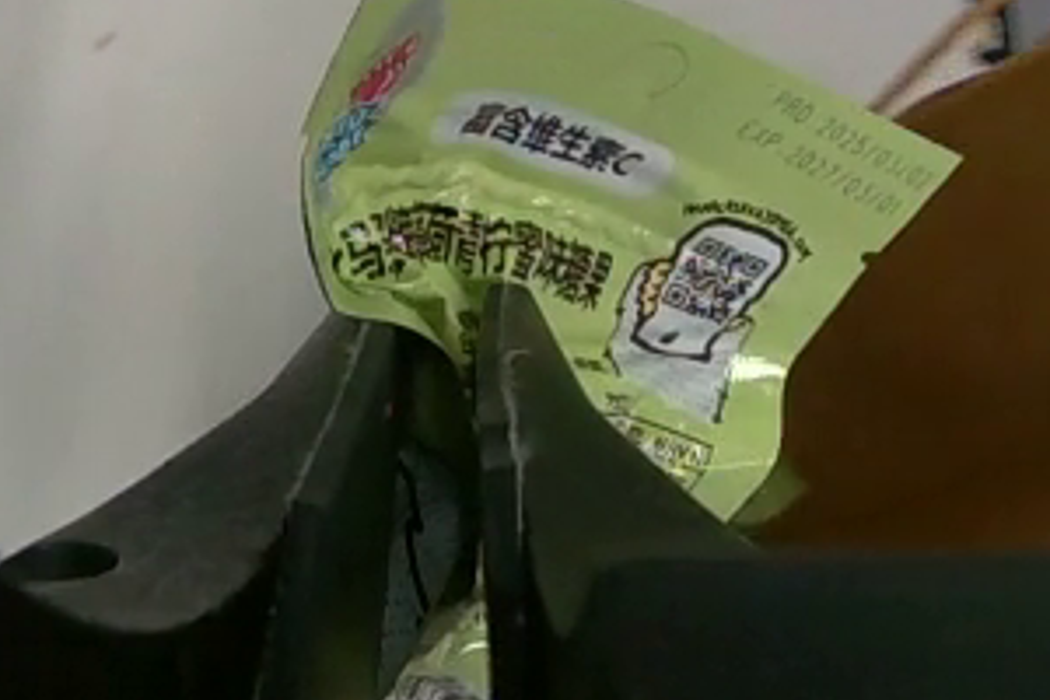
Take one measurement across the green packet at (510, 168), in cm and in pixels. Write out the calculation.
Actual size ~ 6.6 cm
Endpoints: (328, 75), (817, 325)
Size in pixels = sqrt((817 - 328)**2 + (325 - 75)**2) = 549 px
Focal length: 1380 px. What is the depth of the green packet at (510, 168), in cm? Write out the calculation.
Depth = focal length * actual size / size in pixels = 1380 * 6.6 / 549 = 16.6 cm
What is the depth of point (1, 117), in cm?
51.3
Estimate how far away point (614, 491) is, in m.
0.089
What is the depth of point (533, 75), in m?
0.159
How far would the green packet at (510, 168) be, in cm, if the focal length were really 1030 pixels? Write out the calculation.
Depth = focal length * actual size / size in pixels = 1030 * 6.6 / 549 = 12.4 cm
